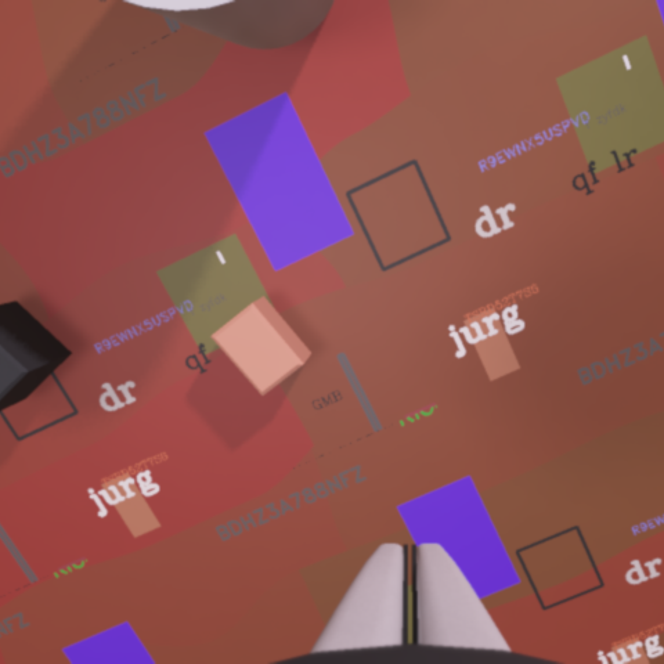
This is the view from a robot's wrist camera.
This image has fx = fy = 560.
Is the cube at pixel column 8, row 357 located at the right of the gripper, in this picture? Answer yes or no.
no
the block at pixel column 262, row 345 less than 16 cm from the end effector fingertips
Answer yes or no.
yes
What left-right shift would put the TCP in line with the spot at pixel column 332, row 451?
My estimate is 3 cm to the left.
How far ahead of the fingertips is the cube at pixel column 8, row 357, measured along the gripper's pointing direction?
Close to 8 cm.
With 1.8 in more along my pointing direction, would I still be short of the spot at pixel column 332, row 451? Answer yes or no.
yes
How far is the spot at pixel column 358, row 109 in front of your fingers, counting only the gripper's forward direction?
10 cm ahead.
